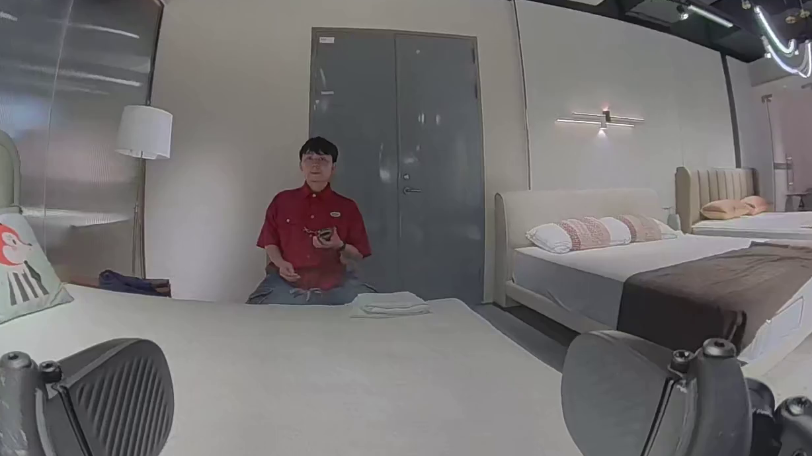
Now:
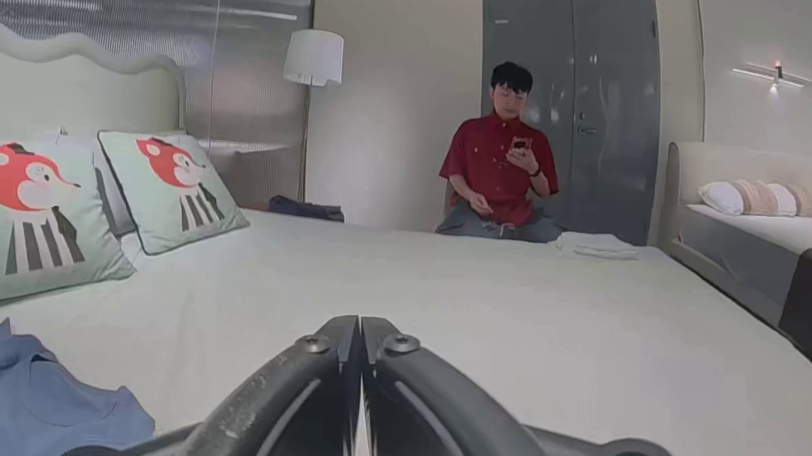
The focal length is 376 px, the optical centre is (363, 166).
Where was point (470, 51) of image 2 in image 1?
[296, 122]
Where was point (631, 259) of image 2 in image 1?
[421, 313]
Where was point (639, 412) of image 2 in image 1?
[361, 455]
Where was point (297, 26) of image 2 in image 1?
[135, 95]
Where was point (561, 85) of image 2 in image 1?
[387, 148]
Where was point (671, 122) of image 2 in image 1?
[495, 175]
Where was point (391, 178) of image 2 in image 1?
[225, 247]
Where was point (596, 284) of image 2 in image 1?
[374, 341]
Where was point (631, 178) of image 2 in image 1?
[459, 229]
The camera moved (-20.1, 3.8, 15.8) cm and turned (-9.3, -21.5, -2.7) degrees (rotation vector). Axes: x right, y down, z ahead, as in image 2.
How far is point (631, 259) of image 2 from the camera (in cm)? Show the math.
Match in image 1: (421, 313)
Lens distortion: too large to triangulate
Depth by eye ≈ 94.5 cm
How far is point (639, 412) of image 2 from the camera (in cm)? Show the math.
Match in image 1: (361, 455)
Lens distortion: too large to triangulate
Depth by eye ≈ 33.3 cm
